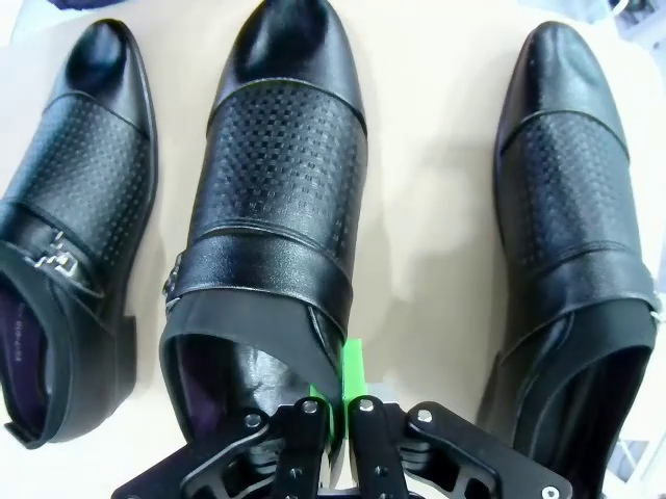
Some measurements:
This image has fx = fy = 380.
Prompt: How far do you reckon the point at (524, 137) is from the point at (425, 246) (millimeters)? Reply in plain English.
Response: The vector from the point at (524, 137) to the point at (425, 246) has a length of 81 millimeters.

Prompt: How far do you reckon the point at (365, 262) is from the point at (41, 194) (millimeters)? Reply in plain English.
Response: The vector from the point at (365, 262) to the point at (41, 194) has a length of 185 millimeters.

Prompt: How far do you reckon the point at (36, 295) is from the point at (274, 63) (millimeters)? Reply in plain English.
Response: The vector from the point at (36, 295) to the point at (274, 63) has a length of 161 millimeters.

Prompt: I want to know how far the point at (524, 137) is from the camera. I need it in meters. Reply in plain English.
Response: In camera coordinates, the point at (524, 137) has a depth of 0.159 meters.

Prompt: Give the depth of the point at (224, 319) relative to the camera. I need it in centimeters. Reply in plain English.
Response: From where the picture was taken, the point at (224, 319) is about 10.8 centimeters away.

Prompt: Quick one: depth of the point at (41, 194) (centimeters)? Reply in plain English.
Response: In this image, the depth of the point at (41, 194) is roughly 15.5 centimeters.

